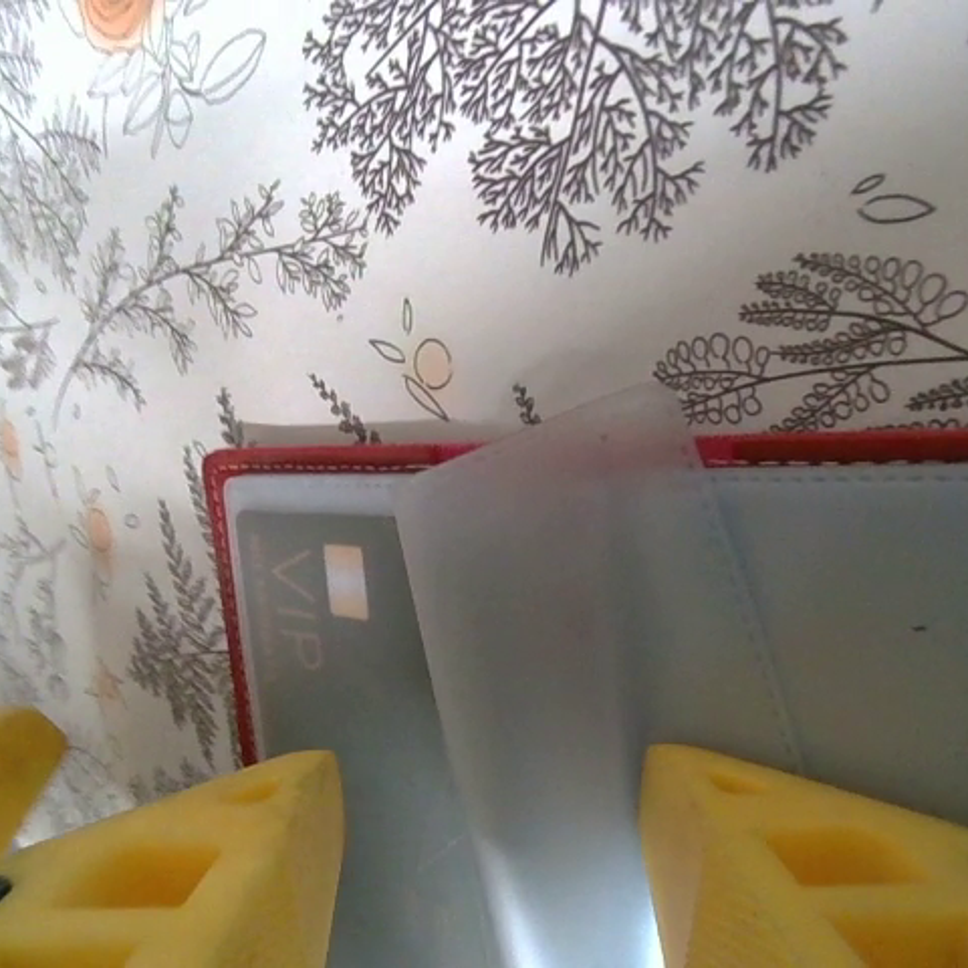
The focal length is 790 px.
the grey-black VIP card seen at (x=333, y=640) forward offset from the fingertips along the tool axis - 3.0 centimeters
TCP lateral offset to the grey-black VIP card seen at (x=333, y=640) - 2.4 centimeters left
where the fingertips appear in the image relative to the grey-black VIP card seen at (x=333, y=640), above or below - below
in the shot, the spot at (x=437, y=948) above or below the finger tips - below
